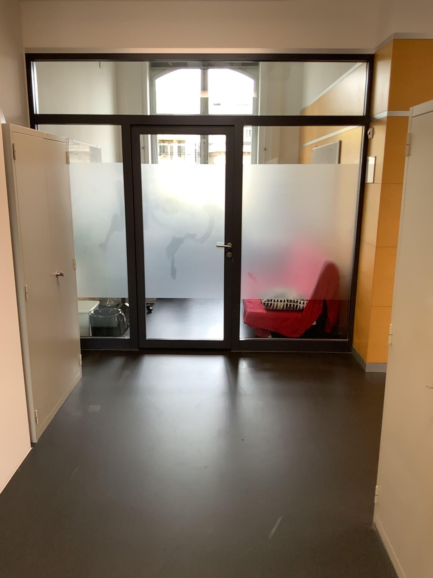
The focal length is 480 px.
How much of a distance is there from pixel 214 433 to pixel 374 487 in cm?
117

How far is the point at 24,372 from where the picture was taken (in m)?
2.72

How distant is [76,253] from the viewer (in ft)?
14.5

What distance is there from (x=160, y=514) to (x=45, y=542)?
0.53 meters

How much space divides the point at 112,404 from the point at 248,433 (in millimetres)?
1039

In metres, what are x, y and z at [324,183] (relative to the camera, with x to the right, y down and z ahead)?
(0.97, -0.89, 4.26)

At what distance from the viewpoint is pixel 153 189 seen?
4.32 m

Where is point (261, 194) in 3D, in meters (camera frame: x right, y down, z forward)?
(0.41, -0.79, 4.29)

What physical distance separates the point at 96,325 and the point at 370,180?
114 inches

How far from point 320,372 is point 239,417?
107 cm

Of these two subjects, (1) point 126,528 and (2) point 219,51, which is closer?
(1) point 126,528

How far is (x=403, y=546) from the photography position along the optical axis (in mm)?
1864

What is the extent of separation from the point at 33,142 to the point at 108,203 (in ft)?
5.00

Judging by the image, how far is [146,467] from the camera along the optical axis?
8.92 feet

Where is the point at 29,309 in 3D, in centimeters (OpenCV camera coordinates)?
(-110, 16, 281)

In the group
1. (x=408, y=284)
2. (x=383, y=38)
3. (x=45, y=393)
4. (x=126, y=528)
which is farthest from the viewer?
(x=383, y=38)

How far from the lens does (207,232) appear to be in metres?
4.40

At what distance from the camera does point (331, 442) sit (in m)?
2.97

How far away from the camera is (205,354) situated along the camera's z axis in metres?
4.43

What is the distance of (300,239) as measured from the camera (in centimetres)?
438

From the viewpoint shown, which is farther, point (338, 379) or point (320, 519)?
point (338, 379)

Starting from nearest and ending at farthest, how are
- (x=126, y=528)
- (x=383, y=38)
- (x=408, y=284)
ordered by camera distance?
1. (x=408, y=284)
2. (x=126, y=528)
3. (x=383, y=38)
